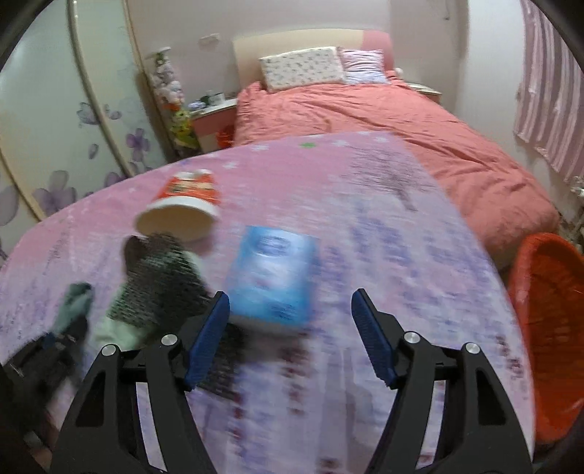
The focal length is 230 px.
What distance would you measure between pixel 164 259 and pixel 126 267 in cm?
6.9

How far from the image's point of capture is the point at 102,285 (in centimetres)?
18.0

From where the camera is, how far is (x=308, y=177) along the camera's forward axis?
0.250m

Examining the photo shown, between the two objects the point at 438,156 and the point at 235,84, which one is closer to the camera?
the point at 438,156

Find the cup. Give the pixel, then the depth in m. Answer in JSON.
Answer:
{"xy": [182, 208], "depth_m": 0.180}

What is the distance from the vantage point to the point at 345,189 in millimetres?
229

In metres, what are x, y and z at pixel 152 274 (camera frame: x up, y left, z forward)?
(-0.028, 0.106, 0.146)

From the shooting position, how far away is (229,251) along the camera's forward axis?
0.629ft

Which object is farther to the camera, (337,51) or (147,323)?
(337,51)

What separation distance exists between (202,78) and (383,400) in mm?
2318

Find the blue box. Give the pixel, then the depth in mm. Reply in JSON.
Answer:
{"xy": [272, 273], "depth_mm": 134}

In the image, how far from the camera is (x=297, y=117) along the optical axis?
3.526 feet

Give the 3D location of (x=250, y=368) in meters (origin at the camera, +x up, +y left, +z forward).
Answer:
(-0.084, 0.027, 0.125)

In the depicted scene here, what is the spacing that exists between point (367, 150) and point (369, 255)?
0.581 ft

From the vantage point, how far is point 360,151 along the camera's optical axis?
28.1 cm

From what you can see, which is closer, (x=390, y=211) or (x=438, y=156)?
(x=390, y=211)

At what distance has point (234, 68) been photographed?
1.565 m

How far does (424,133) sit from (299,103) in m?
0.792

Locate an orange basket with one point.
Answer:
(551, 321)

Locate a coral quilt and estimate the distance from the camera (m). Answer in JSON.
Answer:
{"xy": [365, 124], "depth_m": 0.965}

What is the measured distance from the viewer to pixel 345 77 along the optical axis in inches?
60.35
